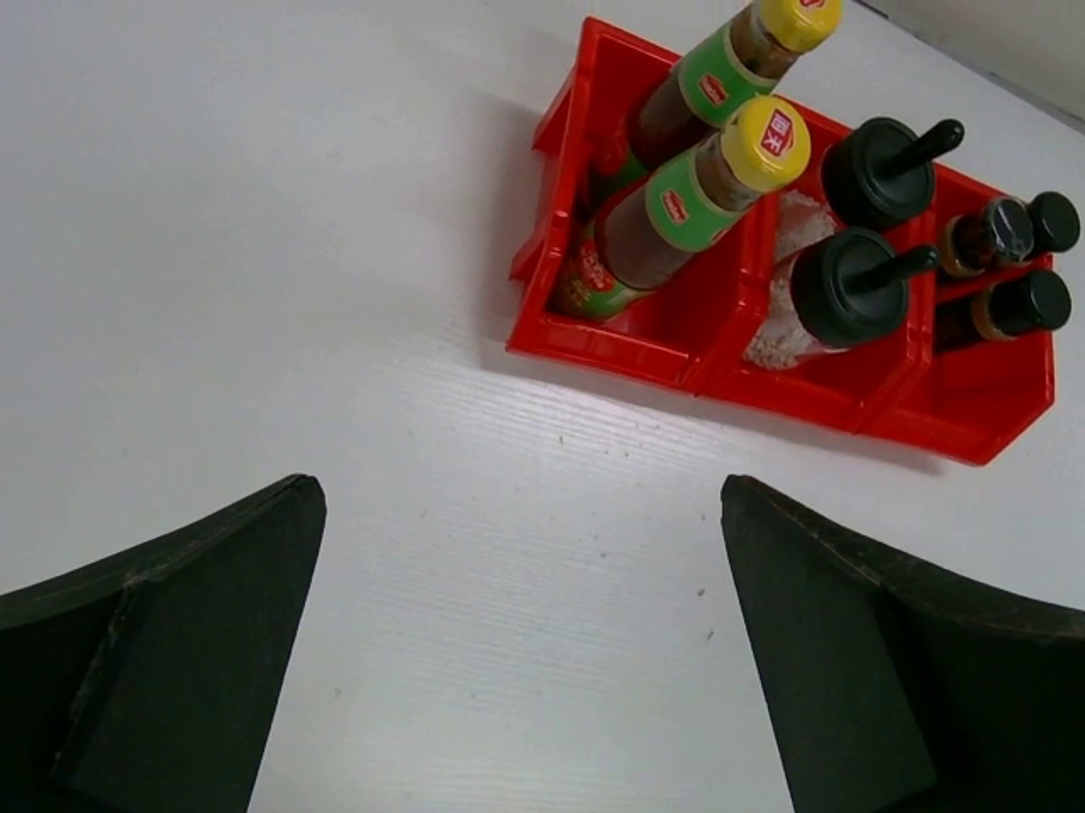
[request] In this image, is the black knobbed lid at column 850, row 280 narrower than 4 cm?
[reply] no
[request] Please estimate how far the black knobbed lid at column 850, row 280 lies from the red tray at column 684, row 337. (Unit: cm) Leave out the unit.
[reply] 9.6
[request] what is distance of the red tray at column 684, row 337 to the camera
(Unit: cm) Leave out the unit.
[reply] 39.8
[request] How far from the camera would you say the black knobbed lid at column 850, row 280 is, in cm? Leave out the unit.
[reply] 35.1
